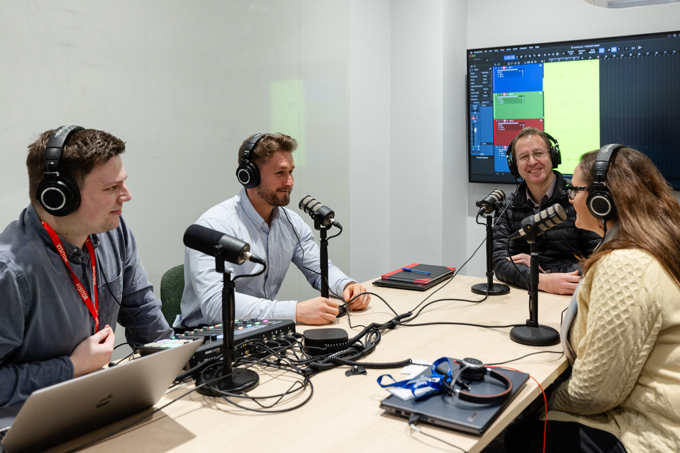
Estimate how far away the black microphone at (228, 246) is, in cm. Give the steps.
Opposite edges: (183, 234), (264, 260)
Physical span across the view ~ 20.8 cm
Span in pixels = sqrt((264 - 183)**2 + (260 - 234)**2) = 85 px
Focal length ~ 540 px
Distance = focal length * physical span / span in pixels = 540 * 20.8 / 85 = 132.1 cm
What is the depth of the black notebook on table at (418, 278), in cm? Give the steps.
Opposite edges: (373, 283), (455, 268)
Physical span across the view ~ 39.0 cm
Span in pixels = sqrt((455 - 373)**2 + (283 - 268)**2) = 83 px
Distance = focal length * physical span / span in pixels = 540 * 39.0 / 83 = 253.7 cm
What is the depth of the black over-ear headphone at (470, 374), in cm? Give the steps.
Opposite edges: (435, 365), (511, 391)
Physical span across the view ~ 19.3 cm
Span in pixels = sqrt((511 - 435)**2 + (391 - 365)**2) = 80 px
Distance = focal length * physical span / span in pixels = 540 * 19.3 / 80 = 130.3 cm
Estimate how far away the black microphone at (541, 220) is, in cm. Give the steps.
Opposite edges: (510, 239), (560, 205)
Physical span across the view ~ 20.4 cm
Span in pixels = sqrt((560 - 510)**2 + (239 - 205)**2) = 60 px
Distance = focal length * physical span / span in pixels = 540 * 20.4 / 60 = 183.6 cm
